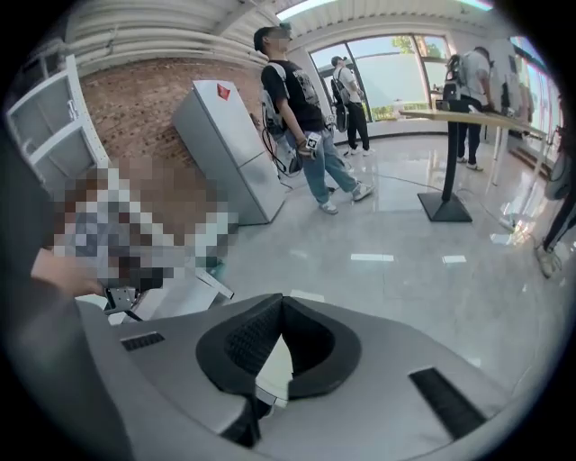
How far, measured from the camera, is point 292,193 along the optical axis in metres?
1.882

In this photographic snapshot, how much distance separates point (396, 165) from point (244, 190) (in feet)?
6.352

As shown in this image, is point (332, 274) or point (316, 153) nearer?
point (332, 274)

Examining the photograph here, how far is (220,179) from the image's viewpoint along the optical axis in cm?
125.9

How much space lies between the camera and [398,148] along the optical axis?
5.894ft

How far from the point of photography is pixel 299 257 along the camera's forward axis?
0.995 metres

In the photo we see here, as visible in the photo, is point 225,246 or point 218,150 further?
point 225,246

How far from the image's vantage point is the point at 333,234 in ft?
3.356

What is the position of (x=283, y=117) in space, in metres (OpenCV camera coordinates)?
(-0.007, -0.724, 0.734)

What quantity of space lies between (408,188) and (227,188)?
181.9 cm

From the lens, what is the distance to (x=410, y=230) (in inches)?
28.88

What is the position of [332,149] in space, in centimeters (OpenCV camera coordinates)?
(37.8, -63.2, 96.0)

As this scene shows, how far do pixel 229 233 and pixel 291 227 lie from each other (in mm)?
835

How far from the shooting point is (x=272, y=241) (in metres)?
1.252

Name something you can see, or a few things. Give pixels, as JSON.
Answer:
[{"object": "bin", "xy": [272, 364]}]

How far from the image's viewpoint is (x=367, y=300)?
588 mm

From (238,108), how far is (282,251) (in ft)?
4.618

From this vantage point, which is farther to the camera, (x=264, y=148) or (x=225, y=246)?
(x=225, y=246)
